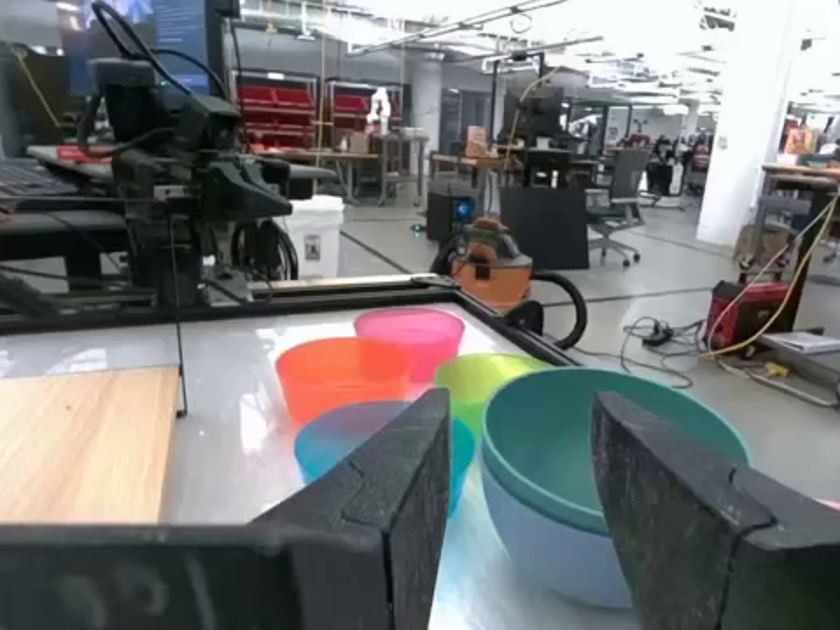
In the gripper's camera frame, the direction toward the blue bowl seen at [347, 426] is down.
In the left-right direction, the blue bowl seen at [347, 426] is displaced from the claw by 4 in left.
The gap between the jaw tips and the teal bowl seen at [538, 412] is about 11 in.
